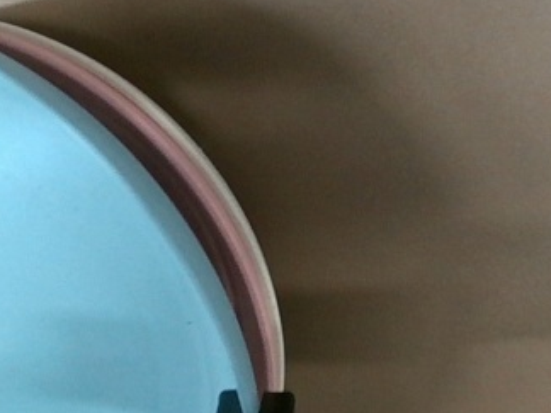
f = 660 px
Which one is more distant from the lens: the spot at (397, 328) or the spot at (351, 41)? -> the spot at (397, 328)
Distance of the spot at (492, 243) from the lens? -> roughly 0.191 m
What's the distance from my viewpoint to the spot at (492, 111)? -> roughly 0.177 m
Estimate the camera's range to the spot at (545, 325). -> roughly 0.196 m
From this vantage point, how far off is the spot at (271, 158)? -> roughly 0.200 m
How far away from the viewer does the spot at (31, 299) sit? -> roughly 0.181 m
